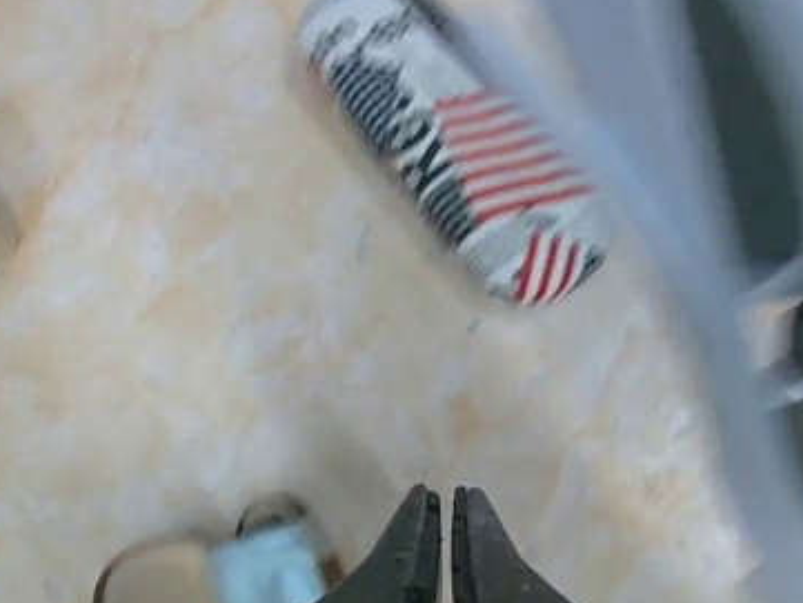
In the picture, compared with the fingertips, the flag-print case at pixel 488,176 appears higher.
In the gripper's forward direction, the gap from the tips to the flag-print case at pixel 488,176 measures 0.194 m.
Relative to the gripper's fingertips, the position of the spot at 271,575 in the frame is lower.
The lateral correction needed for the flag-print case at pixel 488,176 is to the right.
